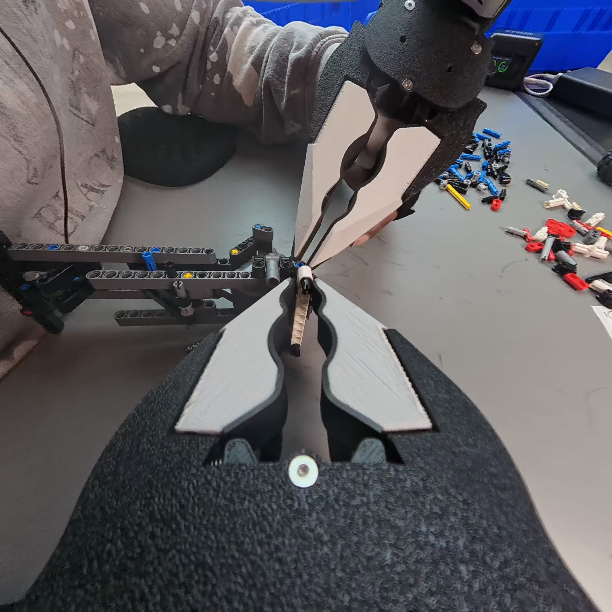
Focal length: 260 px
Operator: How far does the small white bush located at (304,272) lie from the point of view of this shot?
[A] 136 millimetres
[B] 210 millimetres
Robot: [A]
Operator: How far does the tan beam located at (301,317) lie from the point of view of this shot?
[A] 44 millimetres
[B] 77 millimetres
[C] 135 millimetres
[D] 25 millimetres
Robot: [C]
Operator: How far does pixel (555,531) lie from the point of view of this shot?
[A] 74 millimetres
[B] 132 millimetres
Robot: [B]
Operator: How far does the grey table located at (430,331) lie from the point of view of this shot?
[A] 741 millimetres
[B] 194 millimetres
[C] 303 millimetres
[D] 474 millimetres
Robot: [B]
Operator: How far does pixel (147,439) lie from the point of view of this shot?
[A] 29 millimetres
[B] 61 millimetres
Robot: [B]
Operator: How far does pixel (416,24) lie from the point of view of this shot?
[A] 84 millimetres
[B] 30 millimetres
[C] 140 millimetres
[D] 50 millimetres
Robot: [C]
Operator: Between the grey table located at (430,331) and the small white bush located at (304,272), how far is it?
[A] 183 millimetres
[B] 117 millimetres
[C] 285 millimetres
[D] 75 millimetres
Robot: [B]
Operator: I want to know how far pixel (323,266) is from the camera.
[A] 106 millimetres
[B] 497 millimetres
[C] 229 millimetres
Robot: [C]
